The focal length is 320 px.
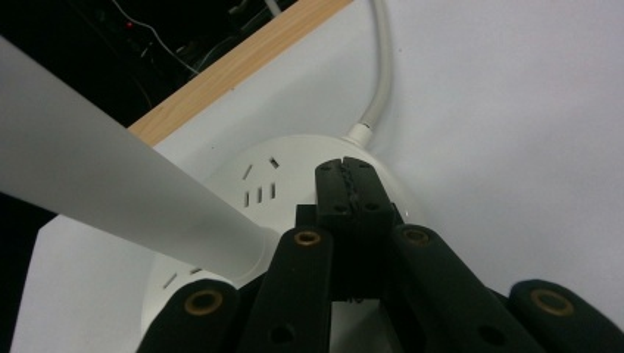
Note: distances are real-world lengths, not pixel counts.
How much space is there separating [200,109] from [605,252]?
0.848 ft

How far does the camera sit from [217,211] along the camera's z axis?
0.304 feet

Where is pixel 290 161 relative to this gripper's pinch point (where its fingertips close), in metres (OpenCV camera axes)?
(-0.019, -0.014, 0.024)

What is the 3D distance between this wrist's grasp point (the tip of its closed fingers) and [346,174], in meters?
0.019

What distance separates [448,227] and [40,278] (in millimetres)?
282

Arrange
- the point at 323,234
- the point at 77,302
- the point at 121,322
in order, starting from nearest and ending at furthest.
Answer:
the point at 323,234, the point at 121,322, the point at 77,302

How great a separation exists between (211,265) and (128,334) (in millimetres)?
115

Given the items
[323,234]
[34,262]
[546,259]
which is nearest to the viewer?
[323,234]

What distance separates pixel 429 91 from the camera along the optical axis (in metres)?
0.162

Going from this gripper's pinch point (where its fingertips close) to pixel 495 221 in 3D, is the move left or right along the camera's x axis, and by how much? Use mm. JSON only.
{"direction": "right", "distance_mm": 59}

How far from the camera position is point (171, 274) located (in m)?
0.115

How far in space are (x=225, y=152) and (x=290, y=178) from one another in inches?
3.70

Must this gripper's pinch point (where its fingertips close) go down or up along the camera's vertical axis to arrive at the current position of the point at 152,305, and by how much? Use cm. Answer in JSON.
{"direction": "down", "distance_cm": 3.7}

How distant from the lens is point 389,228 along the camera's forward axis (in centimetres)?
7.9

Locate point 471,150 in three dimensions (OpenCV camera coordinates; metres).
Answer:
(0.068, -0.011, 0.137)

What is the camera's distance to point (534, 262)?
10.7 centimetres

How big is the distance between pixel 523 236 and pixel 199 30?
1.894 m

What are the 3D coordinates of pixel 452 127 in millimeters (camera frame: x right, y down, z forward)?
(64, -23, 146)

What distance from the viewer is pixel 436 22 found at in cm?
18.5

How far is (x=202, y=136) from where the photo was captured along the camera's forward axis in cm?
23.3

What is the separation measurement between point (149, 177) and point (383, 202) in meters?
0.057

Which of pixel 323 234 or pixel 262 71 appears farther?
pixel 262 71

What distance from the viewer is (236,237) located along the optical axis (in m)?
0.098

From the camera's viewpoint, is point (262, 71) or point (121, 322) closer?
point (121, 322)

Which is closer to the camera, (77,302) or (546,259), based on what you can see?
(546,259)

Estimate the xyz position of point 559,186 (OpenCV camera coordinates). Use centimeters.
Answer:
(9.0, 0.3, 11.5)

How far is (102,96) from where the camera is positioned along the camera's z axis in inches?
53.75
